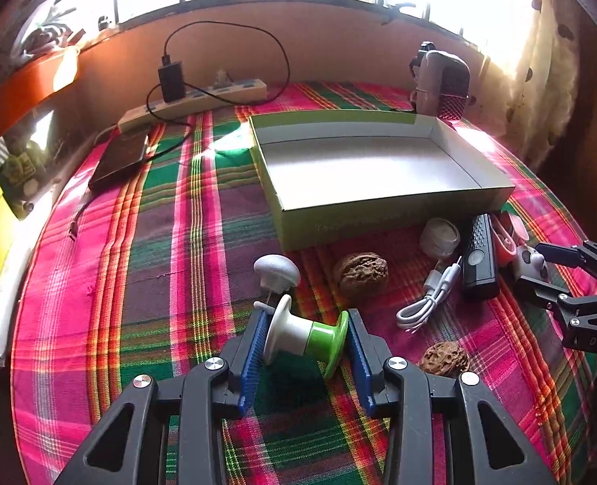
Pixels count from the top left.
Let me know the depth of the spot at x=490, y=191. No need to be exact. 167 millimetres.
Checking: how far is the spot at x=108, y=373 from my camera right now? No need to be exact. 97 millimetres.
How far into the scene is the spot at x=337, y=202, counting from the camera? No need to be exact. 133 millimetres.
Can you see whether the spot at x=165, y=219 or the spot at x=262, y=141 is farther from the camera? The spot at x=262, y=141.
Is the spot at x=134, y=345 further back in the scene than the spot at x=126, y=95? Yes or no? No.
